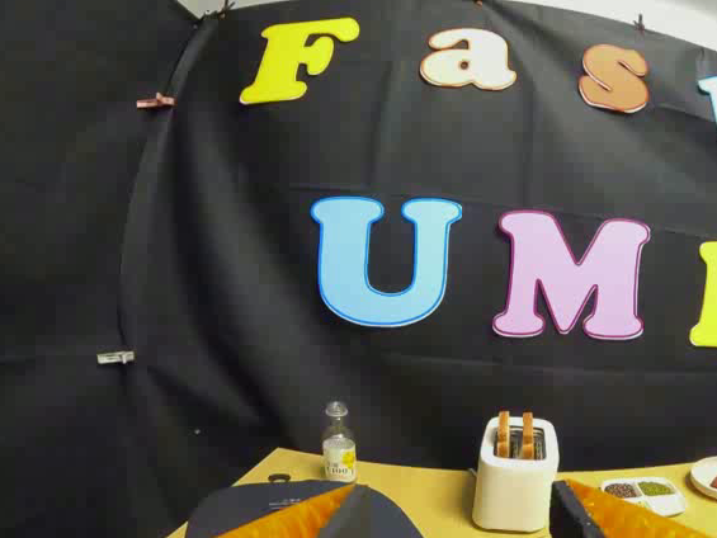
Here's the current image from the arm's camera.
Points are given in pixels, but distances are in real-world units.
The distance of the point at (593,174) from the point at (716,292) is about 456 mm.
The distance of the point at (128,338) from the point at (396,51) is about 1074 mm.
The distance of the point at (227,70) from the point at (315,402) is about 1054 mm.
